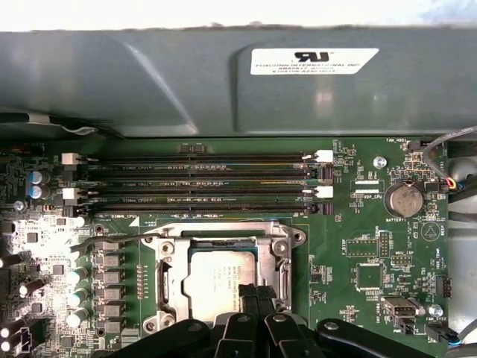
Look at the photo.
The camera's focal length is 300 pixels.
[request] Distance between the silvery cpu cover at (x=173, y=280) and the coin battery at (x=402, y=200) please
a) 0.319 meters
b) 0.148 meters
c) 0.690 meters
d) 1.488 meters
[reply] b) 0.148 meters
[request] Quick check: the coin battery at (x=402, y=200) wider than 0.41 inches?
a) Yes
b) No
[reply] a) Yes
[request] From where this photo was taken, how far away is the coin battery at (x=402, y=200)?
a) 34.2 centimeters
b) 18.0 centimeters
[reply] b) 18.0 centimeters
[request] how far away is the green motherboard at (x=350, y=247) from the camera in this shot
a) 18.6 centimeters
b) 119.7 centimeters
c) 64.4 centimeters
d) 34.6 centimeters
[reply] a) 18.6 centimeters
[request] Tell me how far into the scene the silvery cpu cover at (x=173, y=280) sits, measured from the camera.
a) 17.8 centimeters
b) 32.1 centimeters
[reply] a) 17.8 centimeters
